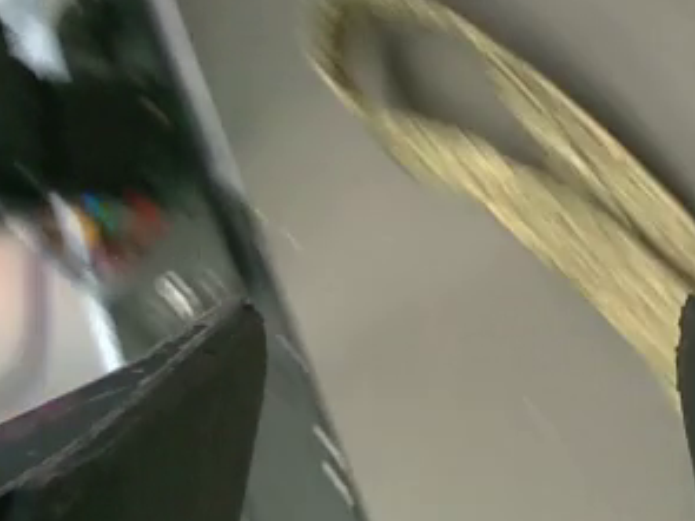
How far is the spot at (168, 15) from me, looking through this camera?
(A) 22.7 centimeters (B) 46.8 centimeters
B
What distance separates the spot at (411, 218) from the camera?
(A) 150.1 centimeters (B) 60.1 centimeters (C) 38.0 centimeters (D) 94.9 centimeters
C
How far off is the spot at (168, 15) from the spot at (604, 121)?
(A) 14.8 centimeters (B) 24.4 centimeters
B
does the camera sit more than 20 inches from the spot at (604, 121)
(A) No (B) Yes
A
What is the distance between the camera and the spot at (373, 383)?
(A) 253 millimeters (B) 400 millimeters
B
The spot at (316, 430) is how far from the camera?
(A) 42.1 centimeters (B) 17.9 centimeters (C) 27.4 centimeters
A
